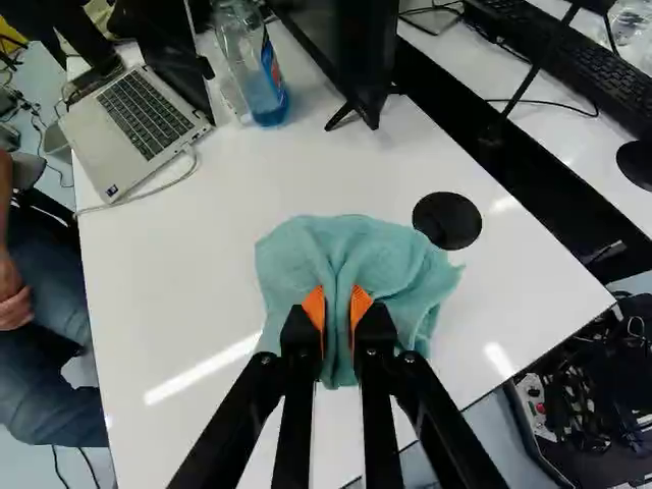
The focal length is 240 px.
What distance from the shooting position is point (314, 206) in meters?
0.355

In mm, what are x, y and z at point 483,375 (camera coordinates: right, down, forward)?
(156, 129, 255)

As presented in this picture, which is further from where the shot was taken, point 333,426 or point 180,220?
point 180,220

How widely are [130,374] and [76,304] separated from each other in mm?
465

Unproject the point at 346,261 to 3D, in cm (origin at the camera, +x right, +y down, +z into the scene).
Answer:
(0.9, 0.6, 19.5)

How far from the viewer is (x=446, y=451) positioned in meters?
0.086

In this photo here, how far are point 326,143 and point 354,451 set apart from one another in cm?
41.3

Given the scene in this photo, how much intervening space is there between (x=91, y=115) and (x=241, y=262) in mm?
494

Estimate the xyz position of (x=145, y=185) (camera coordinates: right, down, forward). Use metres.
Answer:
(-0.321, -0.114, 0.405)

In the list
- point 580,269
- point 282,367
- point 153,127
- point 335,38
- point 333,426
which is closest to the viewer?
point 282,367

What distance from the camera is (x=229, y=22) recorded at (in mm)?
302

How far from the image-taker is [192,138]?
0.420m

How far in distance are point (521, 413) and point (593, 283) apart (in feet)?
2.544

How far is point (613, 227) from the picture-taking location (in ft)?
0.988

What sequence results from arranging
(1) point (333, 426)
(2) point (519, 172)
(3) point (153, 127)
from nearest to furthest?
1. (1) point (333, 426)
2. (2) point (519, 172)
3. (3) point (153, 127)

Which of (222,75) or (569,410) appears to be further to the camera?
(569,410)

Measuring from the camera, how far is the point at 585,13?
439 millimetres

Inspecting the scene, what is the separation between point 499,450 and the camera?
0.811 metres

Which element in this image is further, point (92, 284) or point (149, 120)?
point (149, 120)

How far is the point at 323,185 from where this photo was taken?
36.7 cm

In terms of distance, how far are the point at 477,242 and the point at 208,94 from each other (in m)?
0.466

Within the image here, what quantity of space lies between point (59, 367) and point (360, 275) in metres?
0.943

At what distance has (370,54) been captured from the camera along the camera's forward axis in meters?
0.274
